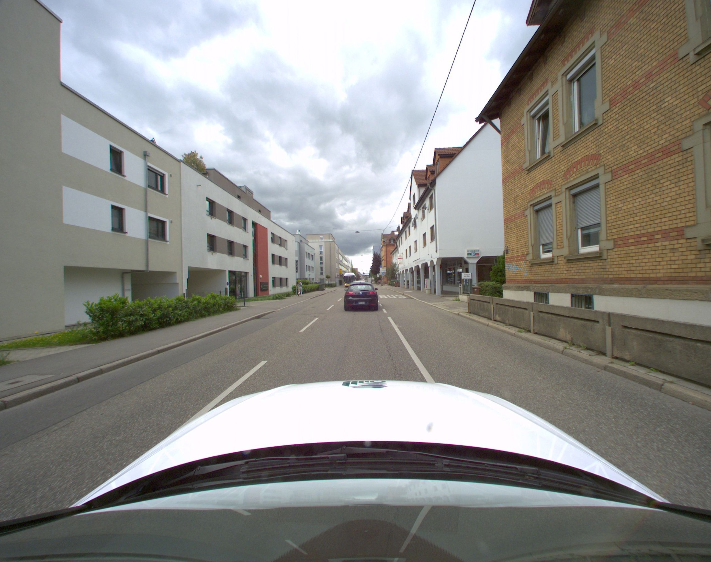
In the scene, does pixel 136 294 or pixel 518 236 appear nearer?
pixel 518 236

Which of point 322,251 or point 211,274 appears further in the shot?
point 322,251

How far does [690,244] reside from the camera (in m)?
4.91

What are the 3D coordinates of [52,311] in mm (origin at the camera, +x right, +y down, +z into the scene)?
(-11816, 1205, 10205)

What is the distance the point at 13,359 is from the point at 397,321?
9.39 meters

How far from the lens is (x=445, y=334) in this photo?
24.1 feet

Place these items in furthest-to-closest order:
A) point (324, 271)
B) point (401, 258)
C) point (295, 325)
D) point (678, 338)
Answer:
1. point (324, 271)
2. point (401, 258)
3. point (295, 325)
4. point (678, 338)

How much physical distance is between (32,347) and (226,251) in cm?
1696

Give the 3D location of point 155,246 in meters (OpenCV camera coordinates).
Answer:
(-11.84, -1.86, 15.33)

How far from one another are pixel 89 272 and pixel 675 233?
2065 cm

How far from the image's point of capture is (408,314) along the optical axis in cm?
1157

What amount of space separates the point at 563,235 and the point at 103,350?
12549 mm

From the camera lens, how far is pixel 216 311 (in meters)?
13.1

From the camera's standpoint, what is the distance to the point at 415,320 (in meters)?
9.69

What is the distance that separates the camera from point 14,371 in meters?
4.80

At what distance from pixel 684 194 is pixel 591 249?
2.46 metres

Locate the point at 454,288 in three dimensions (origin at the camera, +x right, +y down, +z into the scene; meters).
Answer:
(8.99, 0.87, 25.55)

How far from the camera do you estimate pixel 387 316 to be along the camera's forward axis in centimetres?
1100

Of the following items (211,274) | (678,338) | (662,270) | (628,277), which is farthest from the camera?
(211,274)

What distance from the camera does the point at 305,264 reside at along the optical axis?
54544mm

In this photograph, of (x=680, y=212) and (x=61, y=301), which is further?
(x=61, y=301)

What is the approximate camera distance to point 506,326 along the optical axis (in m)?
7.82

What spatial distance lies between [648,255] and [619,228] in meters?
0.94
